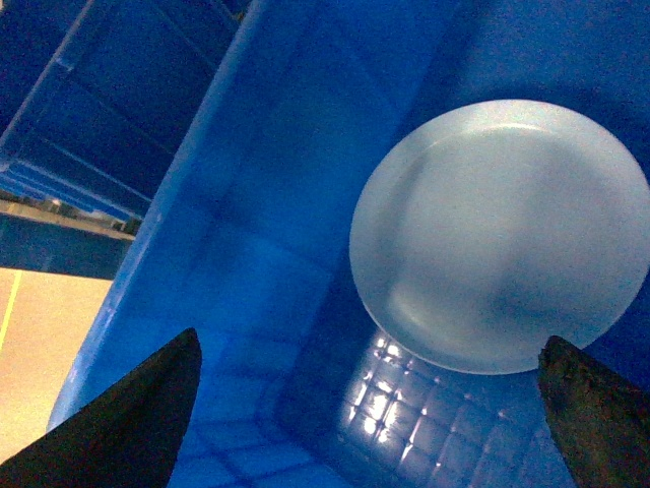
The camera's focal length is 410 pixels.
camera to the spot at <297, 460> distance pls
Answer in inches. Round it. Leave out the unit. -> 11
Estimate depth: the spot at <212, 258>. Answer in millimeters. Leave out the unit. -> 228
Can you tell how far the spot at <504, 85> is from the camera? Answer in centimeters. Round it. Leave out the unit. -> 31
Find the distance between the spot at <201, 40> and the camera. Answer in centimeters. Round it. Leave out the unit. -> 52
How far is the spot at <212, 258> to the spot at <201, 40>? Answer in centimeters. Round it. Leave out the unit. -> 42
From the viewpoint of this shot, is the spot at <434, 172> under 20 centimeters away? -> No
